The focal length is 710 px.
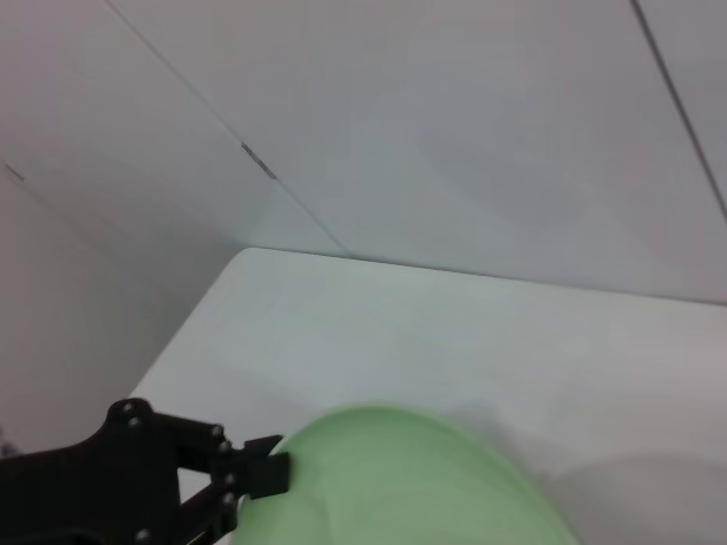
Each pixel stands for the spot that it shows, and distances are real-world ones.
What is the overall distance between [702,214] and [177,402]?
54.9 centimetres

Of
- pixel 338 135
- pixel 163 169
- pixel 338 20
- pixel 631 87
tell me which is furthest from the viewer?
pixel 163 169

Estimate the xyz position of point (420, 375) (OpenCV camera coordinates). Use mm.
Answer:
(45, 82, 563)

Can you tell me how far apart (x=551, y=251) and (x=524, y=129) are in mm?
124

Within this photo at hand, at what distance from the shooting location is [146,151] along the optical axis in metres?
0.770

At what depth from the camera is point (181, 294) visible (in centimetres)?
130.7

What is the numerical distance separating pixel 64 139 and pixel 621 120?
29.04 inches

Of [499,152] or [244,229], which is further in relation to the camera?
[244,229]

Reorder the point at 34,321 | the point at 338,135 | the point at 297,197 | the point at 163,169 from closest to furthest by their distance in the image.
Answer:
the point at 338,135 → the point at 297,197 → the point at 163,169 → the point at 34,321

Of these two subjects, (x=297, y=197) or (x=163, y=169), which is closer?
(x=297, y=197)

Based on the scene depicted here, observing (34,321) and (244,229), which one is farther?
(34,321)

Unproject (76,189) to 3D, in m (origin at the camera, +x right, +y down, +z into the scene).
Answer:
(-0.428, -0.124, 1.080)

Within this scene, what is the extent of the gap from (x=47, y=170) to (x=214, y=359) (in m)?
0.498

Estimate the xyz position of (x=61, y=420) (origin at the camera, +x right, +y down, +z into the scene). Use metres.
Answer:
(-0.529, 0.260, 1.271)

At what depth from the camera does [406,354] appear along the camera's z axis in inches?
23.15

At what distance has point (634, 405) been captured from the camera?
440mm

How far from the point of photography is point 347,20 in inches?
16.20

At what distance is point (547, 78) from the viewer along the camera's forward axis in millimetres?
365

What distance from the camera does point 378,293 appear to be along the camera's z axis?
663 mm

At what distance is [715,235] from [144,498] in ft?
1.054

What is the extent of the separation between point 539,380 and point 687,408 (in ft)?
0.328

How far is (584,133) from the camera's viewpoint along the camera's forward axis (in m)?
0.384

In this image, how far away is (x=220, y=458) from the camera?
0.340 m
